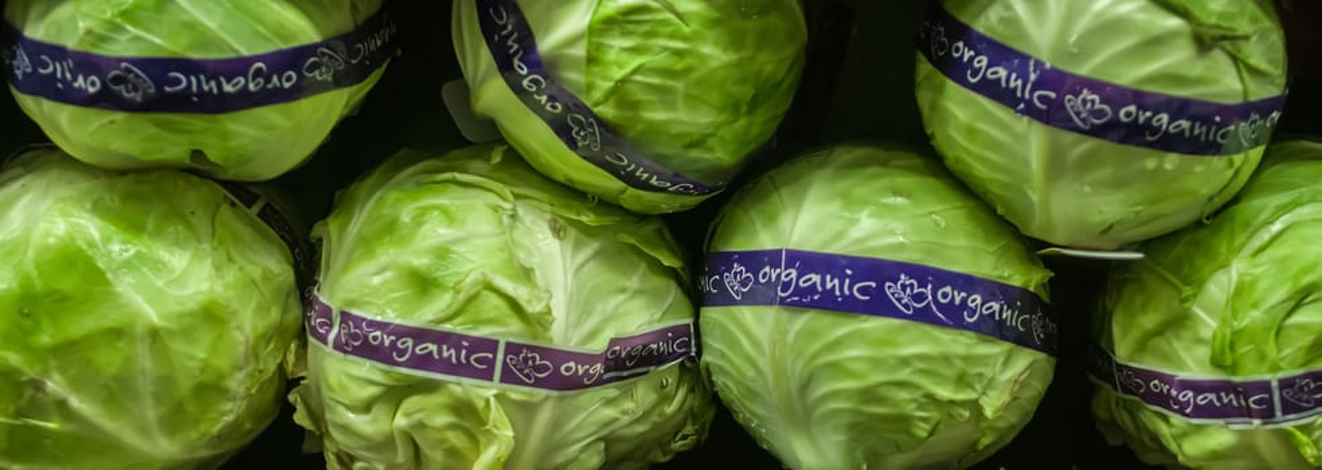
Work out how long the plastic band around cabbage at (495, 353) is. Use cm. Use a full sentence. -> The object referred to as the plastic band around cabbage at (495, 353) is roughly 16.5 centimetres long.
